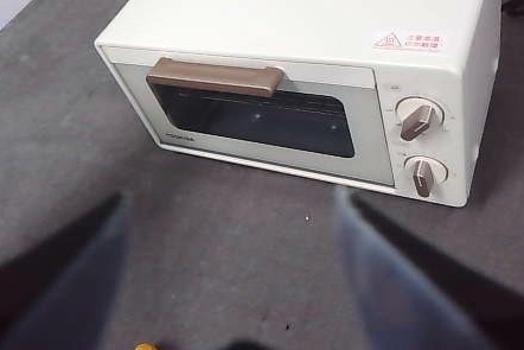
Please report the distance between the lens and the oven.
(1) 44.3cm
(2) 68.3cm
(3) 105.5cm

(1)

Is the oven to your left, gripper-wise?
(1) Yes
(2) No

(2)

